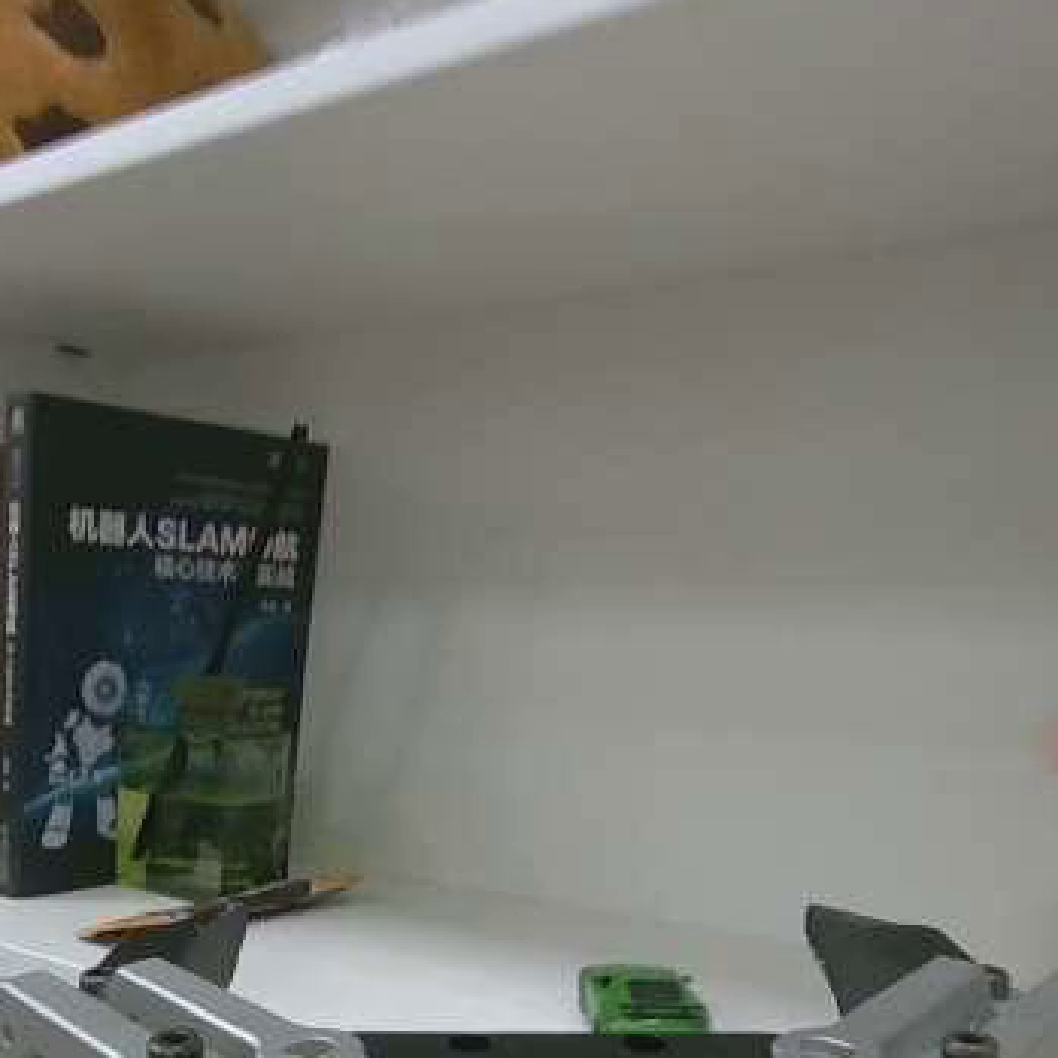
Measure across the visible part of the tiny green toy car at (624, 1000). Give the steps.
True size ≈ 4.1 cm
Edges: (580, 1000), (701, 1000)
Size in pixels = 701 − 580 = 121 px
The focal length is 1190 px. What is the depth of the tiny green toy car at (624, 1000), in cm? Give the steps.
Depth = focal length × true size / size in pixels = 1190 × 4.1 / 121 = 40.3 cm
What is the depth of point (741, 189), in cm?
46.8
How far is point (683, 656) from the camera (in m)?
0.586
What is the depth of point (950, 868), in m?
0.511
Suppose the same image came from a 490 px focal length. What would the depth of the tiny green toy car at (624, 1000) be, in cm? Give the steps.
Depth = focal length × true size / size in pixels = 490 × 4.1 / 121 = 16.6 cm
